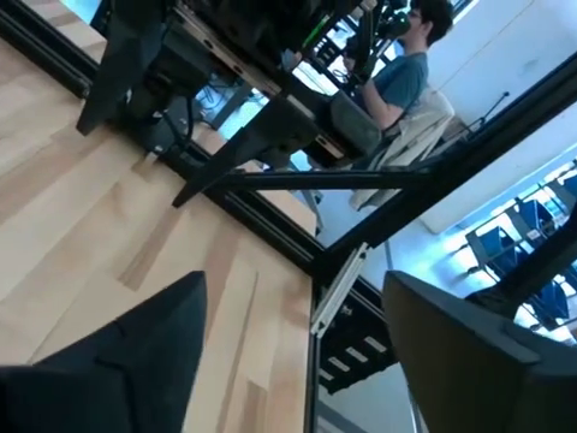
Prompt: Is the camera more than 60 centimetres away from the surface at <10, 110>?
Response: no

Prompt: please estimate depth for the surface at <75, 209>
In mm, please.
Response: It's about 388 millimetres away.

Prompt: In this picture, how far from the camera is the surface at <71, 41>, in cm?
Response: 53.4 centimetres or so.

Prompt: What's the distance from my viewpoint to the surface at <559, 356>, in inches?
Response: 2.5 inches.

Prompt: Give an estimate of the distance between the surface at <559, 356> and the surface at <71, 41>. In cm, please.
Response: Around 64.7 centimetres.

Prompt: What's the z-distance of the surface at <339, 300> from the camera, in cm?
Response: Approximately 56.3 centimetres.

